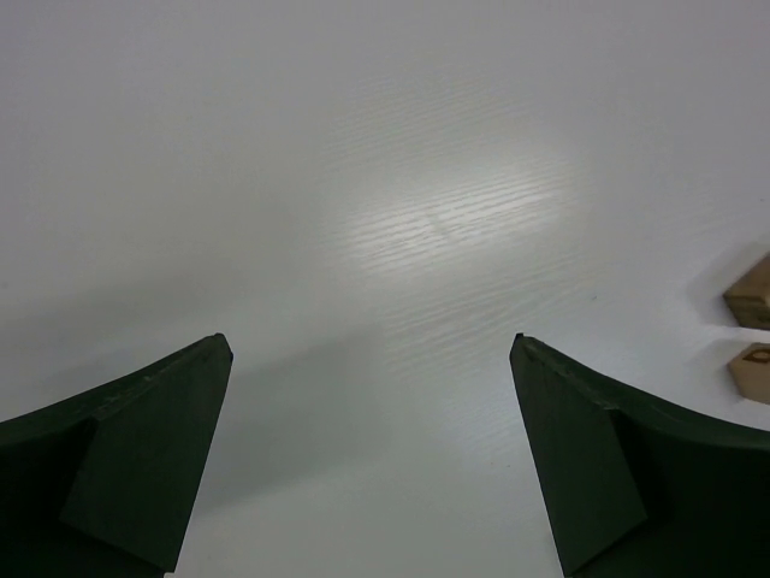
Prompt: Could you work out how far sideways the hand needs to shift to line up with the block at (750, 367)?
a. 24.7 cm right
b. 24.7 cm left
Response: a

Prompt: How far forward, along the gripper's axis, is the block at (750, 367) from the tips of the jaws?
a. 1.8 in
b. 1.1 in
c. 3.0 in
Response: c

